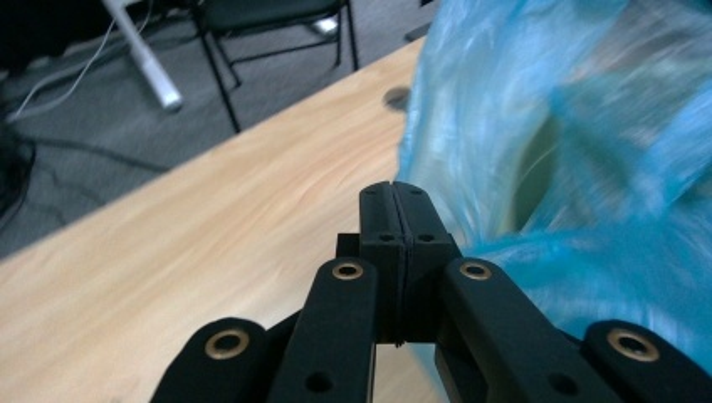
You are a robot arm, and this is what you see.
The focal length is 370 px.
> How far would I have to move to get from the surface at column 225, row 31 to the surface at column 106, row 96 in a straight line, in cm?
My estimate is 88.0 centimetres.
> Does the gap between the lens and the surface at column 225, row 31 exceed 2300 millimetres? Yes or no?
no
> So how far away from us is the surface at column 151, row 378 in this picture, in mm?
293 millimetres or so.
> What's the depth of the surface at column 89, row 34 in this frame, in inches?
It's roughly 65.8 inches from the lens.
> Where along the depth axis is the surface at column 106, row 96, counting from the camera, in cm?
It's about 150.5 centimetres away.
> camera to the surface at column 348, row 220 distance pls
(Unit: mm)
Maybe 367 millimetres.
